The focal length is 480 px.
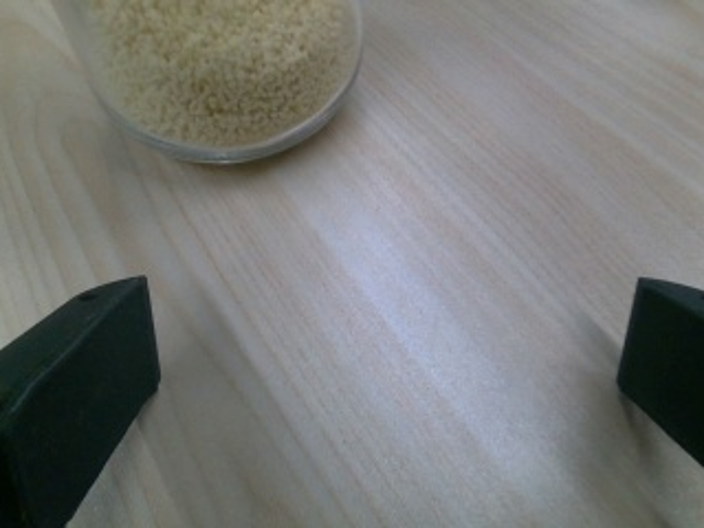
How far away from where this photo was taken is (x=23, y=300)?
13.5cm

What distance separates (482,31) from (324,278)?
0.124m

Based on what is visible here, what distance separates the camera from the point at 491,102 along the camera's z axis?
0.566 ft

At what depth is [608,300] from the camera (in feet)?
0.451

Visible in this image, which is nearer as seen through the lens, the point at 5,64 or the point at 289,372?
the point at 289,372

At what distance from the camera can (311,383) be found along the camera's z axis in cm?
12.5

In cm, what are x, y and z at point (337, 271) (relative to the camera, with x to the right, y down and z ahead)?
(-0.4, 0.2, 14.0)

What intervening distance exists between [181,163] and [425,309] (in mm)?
94

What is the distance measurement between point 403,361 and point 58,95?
0.156 meters

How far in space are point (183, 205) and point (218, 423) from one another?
0.227ft

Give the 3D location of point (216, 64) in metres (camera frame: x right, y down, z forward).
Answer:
(-0.037, -0.054, 0.129)

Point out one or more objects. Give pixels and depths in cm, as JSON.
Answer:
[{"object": "grain jar", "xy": [221, 67], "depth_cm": 13.0}]

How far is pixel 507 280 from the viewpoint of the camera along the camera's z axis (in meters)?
0.140

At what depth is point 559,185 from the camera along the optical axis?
156 mm

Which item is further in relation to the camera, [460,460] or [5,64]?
[5,64]

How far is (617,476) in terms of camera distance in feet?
0.380

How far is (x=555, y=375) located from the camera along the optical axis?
0.127 meters
